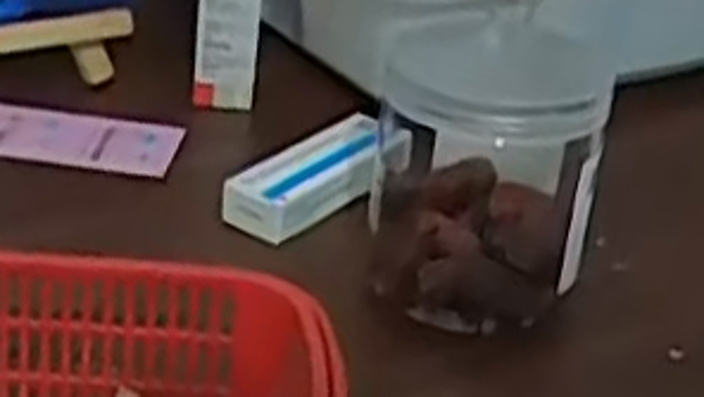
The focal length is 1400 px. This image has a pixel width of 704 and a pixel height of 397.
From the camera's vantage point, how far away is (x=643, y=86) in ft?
2.516

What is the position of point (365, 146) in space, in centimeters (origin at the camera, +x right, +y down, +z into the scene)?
(0.6, -2.3, 63.0)

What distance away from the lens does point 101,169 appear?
25.17 inches

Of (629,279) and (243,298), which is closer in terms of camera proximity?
(243,298)

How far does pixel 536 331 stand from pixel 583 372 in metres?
0.024

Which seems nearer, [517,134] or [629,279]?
[517,134]

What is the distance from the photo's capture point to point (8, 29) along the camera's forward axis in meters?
0.667

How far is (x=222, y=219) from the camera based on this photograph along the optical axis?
607mm

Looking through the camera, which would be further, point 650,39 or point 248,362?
point 650,39

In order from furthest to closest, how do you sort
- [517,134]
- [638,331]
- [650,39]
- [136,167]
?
1. [650,39]
2. [136,167]
3. [638,331]
4. [517,134]

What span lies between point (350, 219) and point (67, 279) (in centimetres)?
17.3

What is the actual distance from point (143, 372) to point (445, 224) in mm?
151

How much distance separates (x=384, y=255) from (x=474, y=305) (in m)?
0.040

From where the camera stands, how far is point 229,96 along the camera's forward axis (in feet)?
2.286

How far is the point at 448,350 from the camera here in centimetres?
54.1

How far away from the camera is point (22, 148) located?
64.4 cm

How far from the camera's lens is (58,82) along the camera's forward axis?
27.37 inches

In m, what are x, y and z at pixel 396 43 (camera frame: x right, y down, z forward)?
(0.020, -0.070, 0.644)

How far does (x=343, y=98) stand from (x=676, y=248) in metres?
0.189

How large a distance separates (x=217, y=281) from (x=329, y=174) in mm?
181

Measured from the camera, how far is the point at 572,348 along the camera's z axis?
55.1cm

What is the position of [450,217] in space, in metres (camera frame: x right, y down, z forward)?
(0.039, 0.008, 0.569)

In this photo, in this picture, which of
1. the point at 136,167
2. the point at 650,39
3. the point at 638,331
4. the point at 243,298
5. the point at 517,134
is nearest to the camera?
the point at 243,298
